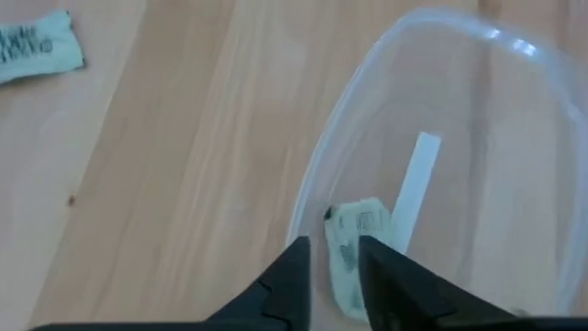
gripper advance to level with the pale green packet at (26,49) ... 9 centimetres
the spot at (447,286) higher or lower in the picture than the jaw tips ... lower
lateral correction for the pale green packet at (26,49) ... left
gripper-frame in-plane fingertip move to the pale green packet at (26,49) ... left 15 centimetres, up 6 centimetres
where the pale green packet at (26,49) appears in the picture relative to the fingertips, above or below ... above
